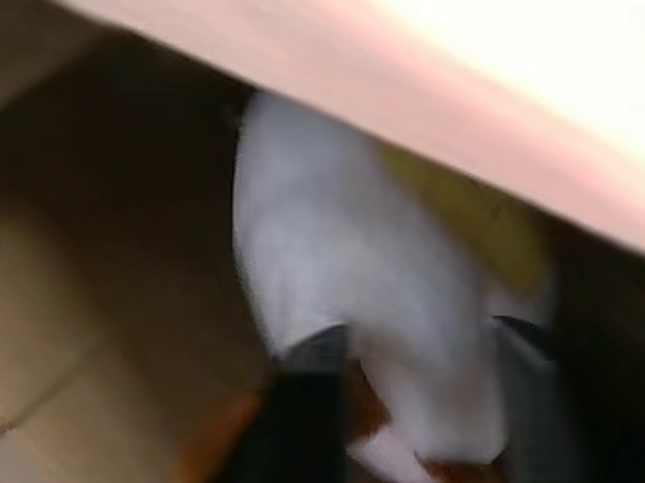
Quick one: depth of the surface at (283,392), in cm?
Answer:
Close to 8.4 cm.
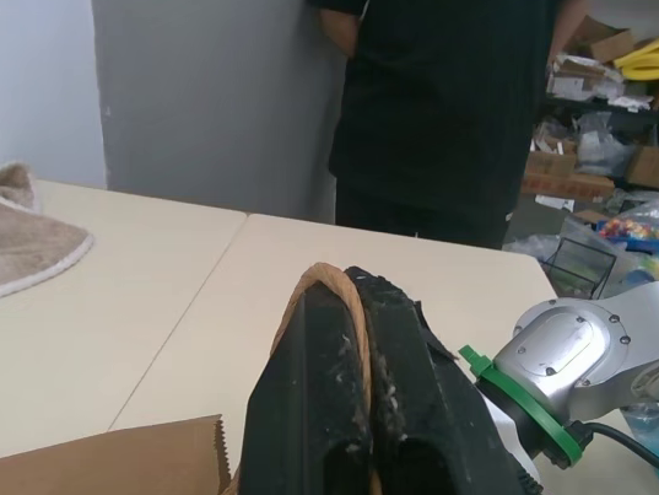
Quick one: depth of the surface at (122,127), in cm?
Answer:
Close to 95.1 cm.
